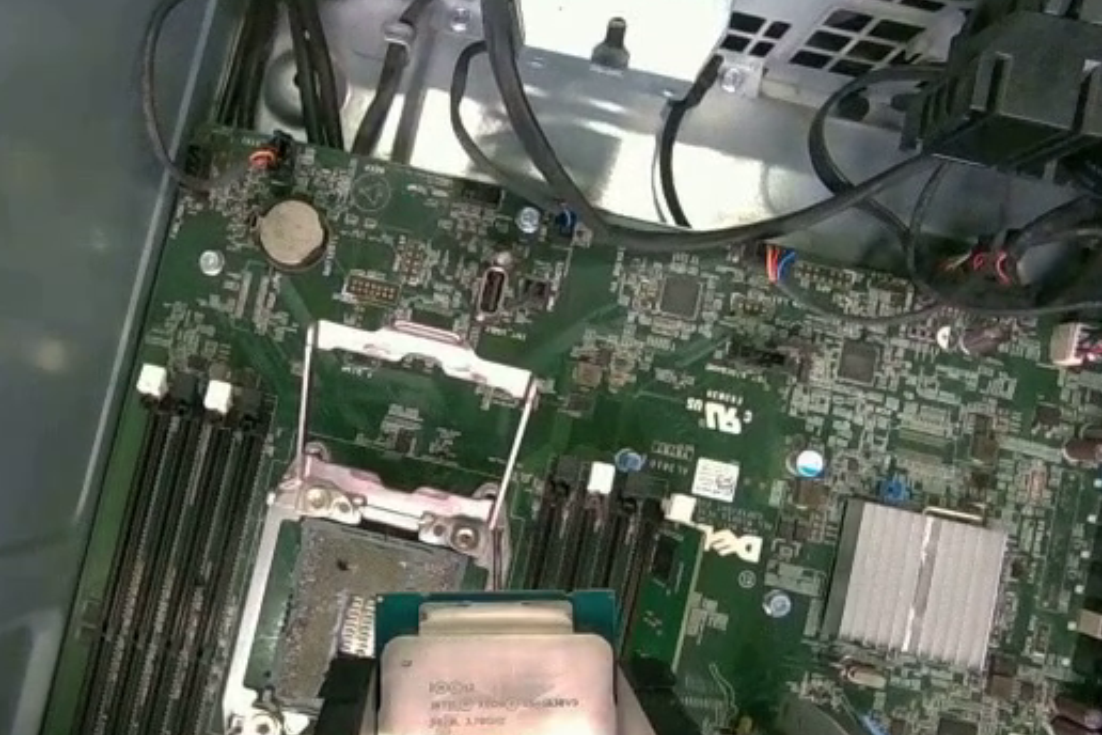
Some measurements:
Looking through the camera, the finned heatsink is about 25cm away.
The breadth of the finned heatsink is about 5cm.
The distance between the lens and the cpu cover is 26cm.
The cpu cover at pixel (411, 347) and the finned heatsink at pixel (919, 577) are 17cm apart.
